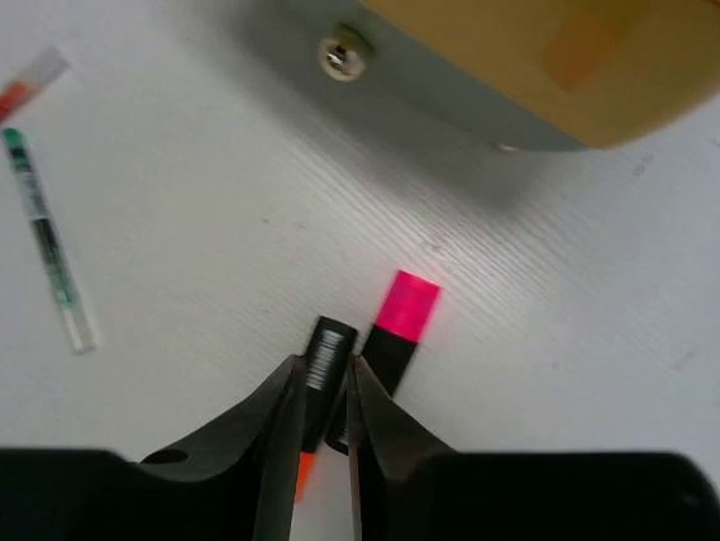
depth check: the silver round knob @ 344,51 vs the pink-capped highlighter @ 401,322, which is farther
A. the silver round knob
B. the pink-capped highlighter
B
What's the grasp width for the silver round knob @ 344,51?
0.9 in
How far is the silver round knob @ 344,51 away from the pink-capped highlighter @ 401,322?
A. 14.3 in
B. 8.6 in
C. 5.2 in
C
